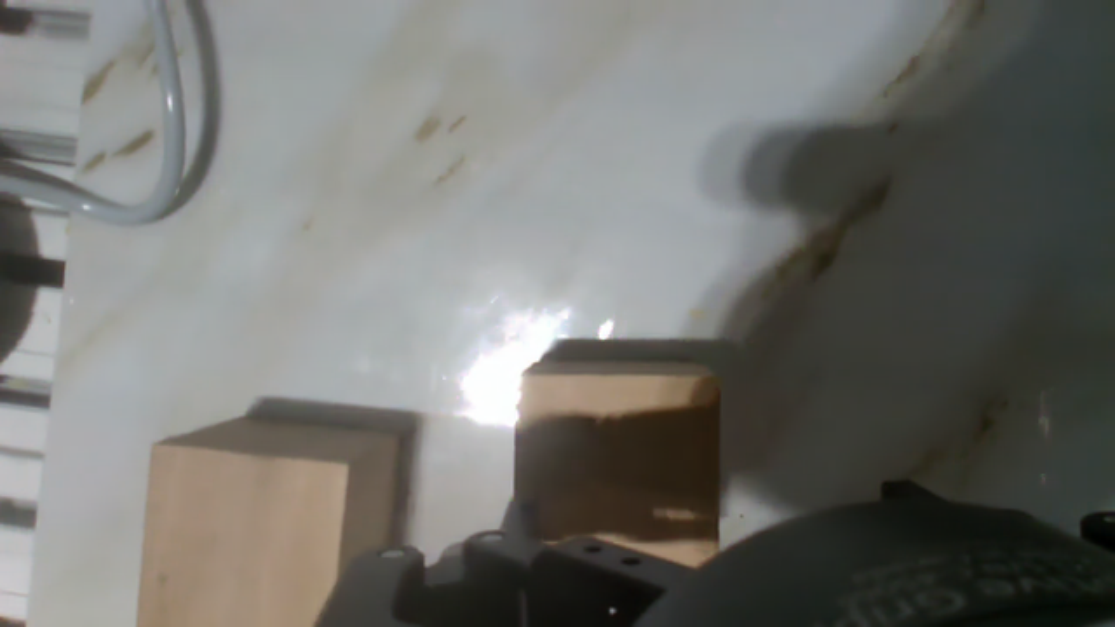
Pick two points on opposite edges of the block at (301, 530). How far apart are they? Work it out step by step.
Actual size: about 7.5 cm
Opposite edges: (147, 518), (388, 537)
Apparent size = sqrt((388 - 147)^2 + (537 - 518)^2) = 242 px
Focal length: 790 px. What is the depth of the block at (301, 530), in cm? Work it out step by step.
Depth = focal length * actual size / apparent size = 790 * 7.5 / 242 = 24.5 cm
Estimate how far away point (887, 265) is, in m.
0.271
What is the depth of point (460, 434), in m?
0.282
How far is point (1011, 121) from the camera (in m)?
0.267
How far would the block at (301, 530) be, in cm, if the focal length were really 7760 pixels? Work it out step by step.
Depth = focal length * actual size / apparent size = 7760 * 7.5 / 242 = 240.5 cm
